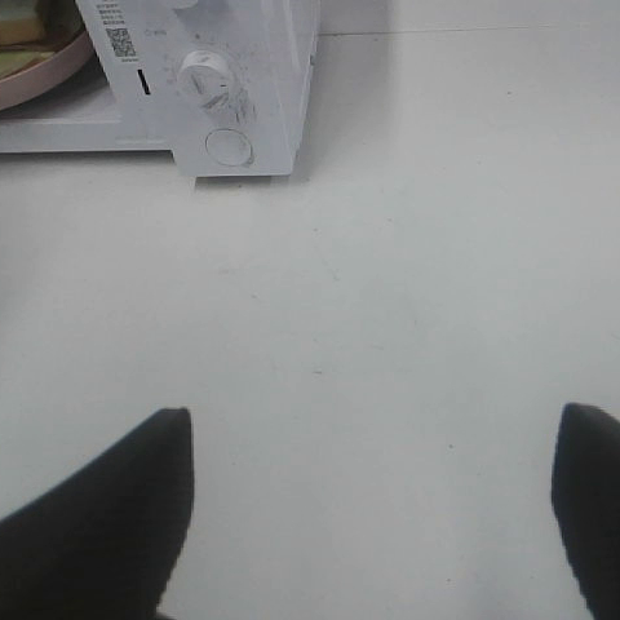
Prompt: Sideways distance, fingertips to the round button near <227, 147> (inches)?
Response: 4.1 inches left

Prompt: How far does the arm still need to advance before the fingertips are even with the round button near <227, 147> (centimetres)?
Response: 40.5 centimetres

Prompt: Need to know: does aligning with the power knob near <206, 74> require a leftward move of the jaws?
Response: Yes

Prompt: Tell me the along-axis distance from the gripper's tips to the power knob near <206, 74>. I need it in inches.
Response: 14.0 inches

